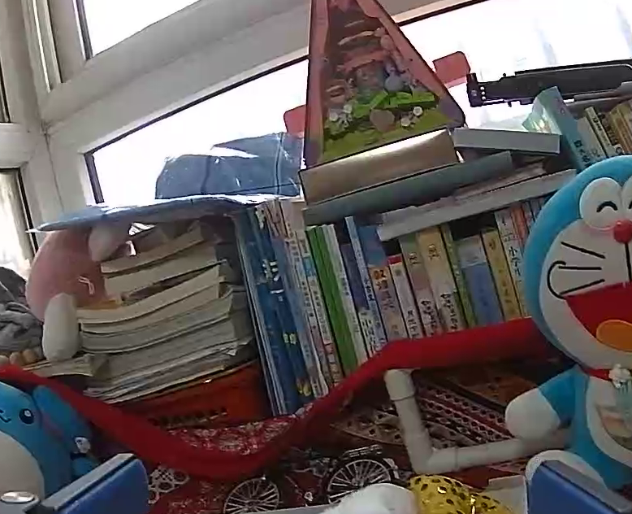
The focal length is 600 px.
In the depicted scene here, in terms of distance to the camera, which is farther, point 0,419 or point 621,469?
point 0,419

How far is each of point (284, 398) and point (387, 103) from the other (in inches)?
13.18

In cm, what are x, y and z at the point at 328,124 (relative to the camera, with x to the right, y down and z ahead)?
(1.3, -14.8, 67.0)

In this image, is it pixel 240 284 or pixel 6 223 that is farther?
pixel 6 223

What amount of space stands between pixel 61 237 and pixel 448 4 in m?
0.56

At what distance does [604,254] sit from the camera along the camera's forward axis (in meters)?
0.36

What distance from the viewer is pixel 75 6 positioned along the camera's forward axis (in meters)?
0.94

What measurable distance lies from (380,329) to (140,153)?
1.740ft

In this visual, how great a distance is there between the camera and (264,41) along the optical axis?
2.624 ft

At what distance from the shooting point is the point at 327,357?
1.974 feet

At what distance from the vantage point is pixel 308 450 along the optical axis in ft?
1.92

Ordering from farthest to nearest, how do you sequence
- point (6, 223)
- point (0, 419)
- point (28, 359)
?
point (6, 223)
point (28, 359)
point (0, 419)

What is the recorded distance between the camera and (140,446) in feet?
1.92

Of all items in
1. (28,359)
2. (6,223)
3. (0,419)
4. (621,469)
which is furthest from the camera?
(6,223)

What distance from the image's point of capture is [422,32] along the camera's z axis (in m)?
0.75

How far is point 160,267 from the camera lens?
2.120 ft

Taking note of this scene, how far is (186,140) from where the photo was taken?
89.6 centimetres

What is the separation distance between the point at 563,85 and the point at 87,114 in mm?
709

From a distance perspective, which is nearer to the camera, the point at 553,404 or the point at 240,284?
the point at 553,404

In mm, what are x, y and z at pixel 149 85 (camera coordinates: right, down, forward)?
(-252, -261, 870)

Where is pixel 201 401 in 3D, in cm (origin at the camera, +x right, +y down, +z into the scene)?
(-11.9, 14.7, 60.5)

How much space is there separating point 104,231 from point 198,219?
110 mm

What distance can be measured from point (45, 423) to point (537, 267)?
1.714 feet
